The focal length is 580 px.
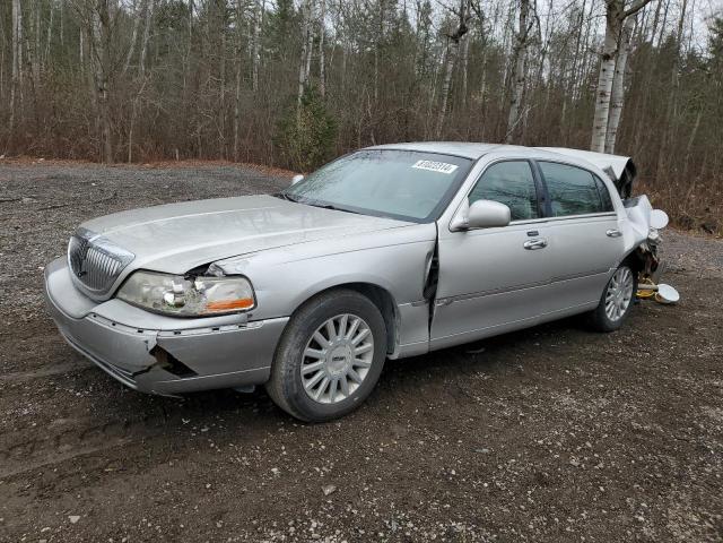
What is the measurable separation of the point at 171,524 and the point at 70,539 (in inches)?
14.9

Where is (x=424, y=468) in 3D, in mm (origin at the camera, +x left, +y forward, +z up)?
(-323, 2994, -1015)

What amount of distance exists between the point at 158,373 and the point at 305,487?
0.88 metres

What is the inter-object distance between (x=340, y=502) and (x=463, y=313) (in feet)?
5.27

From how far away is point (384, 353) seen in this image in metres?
3.50

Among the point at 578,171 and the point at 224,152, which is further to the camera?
the point at 224,152

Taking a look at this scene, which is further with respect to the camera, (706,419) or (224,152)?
(224,152)

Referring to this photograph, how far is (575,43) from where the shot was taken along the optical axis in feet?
94.7

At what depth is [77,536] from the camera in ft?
7.62

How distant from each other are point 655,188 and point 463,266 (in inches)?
594

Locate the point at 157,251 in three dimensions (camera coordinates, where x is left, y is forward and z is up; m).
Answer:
(1.05, 2.99, 0.10)

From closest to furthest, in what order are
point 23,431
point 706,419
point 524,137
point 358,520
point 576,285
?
1. point 358,520
2. point 23,431
3. point 706,419
4. point 576,285
5. point 524,137

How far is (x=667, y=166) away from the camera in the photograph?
741 inches

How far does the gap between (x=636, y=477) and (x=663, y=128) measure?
22.3m

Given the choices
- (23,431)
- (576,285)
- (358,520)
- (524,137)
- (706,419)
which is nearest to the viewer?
(358,520)

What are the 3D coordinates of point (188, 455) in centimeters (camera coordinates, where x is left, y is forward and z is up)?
(88, 294, -93)

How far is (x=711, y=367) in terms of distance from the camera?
4758 millimetres

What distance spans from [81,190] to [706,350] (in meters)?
10.1

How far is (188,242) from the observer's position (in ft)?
10.2

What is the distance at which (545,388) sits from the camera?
410 centimetres

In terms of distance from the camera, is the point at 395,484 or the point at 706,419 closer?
the point at 395,484

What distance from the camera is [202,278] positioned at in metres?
2.84

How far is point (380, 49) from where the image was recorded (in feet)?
71.7
